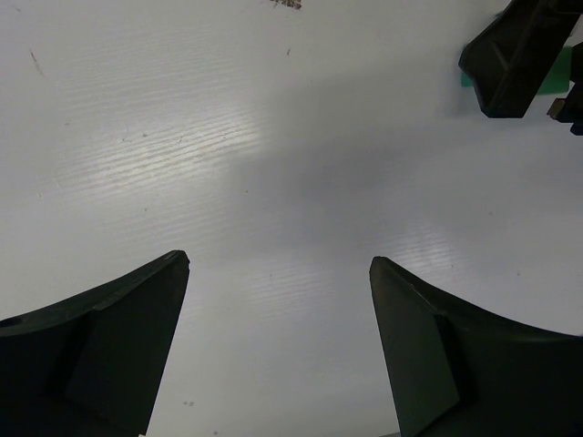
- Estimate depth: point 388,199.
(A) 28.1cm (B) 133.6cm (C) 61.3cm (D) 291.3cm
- (A) 28.1cm
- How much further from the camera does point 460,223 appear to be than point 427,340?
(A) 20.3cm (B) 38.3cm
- (A) 20.3cm
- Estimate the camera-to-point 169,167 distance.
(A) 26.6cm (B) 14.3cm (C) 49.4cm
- (A) 26.6cm
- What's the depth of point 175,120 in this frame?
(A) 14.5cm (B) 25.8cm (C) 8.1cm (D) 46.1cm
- (B) 25.8cm
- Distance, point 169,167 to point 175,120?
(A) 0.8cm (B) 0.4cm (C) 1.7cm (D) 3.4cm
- (D) 3.4cm
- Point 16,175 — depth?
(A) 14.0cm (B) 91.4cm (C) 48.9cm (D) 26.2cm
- (D) 26.2cm
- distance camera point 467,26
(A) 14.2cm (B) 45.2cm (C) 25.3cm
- (C) 25.3cm
